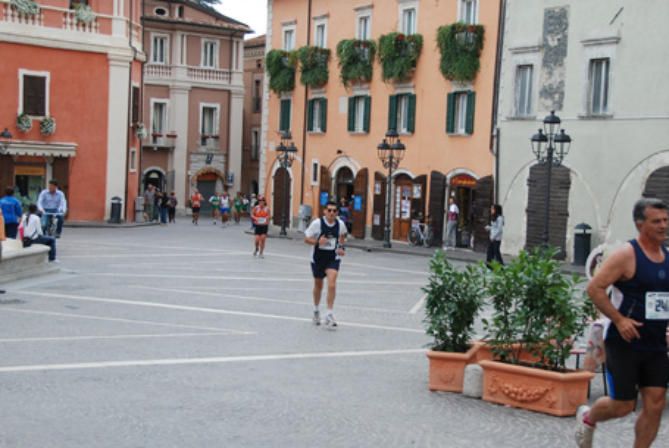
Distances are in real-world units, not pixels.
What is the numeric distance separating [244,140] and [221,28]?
8457 millimetres

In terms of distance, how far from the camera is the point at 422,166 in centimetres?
3533

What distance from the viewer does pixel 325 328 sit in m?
13.2

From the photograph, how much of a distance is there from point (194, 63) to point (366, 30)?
855 inches

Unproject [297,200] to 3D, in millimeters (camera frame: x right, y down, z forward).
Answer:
(-1774, -1136, 44192)

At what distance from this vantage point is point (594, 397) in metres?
8.98

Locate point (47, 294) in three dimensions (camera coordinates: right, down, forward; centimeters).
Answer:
(-503, 124, 1615)

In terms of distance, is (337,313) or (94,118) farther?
(94,118)

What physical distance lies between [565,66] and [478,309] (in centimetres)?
2114

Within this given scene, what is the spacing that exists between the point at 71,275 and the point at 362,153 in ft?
68.8

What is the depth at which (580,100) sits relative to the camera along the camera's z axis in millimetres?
28089

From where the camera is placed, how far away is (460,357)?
8.97 m

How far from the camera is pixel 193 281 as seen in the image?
19.4 meters

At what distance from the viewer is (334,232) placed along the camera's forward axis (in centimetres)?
1328

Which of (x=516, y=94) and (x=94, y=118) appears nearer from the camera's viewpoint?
(x=516, y=94)

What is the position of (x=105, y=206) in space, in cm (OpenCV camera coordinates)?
(-1029, -79, 4128)

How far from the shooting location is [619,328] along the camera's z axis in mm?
5990

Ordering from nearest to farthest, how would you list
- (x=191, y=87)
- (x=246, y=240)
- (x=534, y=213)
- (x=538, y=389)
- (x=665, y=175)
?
(x=538, y=389)
(x=665, y=175)
(x=534, y=213)
(x=246, y=240)
(x=191, y=87)

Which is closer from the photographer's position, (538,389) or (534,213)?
(538,389)

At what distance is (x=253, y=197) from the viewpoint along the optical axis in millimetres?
53009

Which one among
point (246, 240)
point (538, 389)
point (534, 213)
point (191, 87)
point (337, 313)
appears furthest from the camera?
point (191, 87)

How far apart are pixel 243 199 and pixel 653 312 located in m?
50.7

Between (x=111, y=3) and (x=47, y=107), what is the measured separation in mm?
5446
